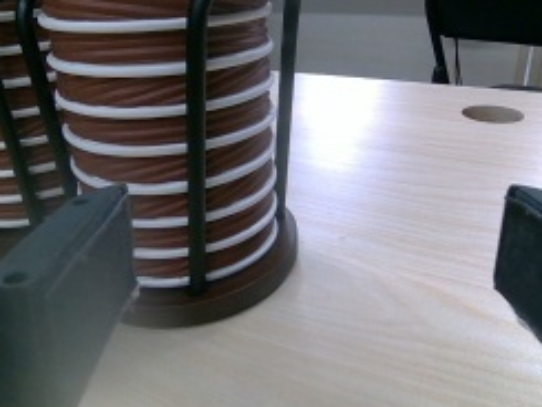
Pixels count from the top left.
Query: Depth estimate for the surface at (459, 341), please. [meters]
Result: 0.184 m
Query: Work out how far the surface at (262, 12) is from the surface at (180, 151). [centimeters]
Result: 6.0 cm
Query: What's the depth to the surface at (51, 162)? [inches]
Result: 9.3 in
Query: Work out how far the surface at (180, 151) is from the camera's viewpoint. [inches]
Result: 6.7 in
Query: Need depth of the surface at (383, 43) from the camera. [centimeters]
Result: 158.3 cm
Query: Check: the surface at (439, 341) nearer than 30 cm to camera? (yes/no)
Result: yes
